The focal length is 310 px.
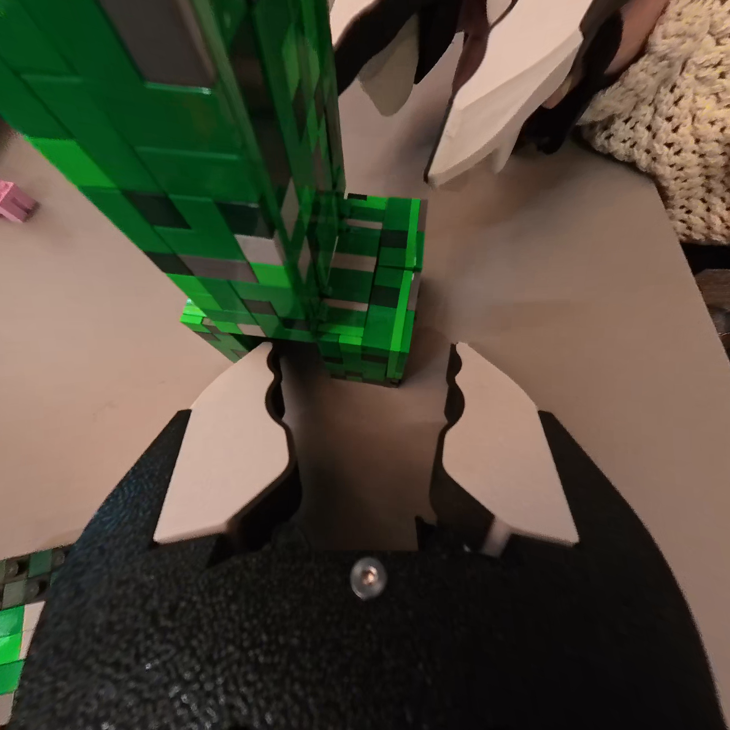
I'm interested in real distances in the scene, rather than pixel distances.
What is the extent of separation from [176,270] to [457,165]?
97mm

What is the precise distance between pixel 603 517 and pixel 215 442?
8.9cm

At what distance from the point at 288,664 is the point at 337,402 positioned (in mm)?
108

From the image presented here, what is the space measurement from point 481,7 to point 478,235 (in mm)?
101

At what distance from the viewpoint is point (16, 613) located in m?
0.106

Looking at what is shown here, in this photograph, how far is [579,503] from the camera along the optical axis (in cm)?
6.5

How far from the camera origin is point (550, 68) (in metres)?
0.095

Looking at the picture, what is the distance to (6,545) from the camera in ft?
0.419

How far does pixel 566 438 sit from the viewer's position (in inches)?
3.16

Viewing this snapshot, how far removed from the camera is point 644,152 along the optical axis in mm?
181

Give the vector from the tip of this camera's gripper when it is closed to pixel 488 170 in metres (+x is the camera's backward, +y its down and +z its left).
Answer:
(-0.048, -0.113, -0.077)

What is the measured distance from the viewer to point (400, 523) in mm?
130

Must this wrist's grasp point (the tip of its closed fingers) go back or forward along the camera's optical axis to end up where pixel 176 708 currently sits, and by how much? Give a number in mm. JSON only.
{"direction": "back", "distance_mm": 106}

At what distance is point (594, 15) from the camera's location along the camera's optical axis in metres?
0.091

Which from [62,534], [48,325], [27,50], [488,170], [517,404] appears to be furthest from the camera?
[488,170]

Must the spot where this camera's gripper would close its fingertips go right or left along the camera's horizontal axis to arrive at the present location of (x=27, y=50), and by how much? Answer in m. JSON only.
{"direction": "left", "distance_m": 0.039}

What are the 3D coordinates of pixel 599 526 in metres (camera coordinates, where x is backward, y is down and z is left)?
(-0.061, 0.032, -0.046)

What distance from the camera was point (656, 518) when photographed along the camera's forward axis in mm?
129

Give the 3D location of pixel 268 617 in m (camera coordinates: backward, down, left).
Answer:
(-0.045, 0.037, 0.014)

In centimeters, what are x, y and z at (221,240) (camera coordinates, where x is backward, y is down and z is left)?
(-6.3, -2.5, 3.0)

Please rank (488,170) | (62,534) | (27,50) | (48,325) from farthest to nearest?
1. (488,170)
2. (48,325)
3. (62,534)
4. (27,50)

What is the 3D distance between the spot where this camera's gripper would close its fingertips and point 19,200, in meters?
0.221

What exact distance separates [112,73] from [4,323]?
0.201m

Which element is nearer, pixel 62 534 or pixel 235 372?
pixel 235 372

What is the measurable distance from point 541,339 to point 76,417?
230 millimetres

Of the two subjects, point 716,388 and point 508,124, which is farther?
point 716,388

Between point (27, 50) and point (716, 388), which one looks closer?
point (27, 50)
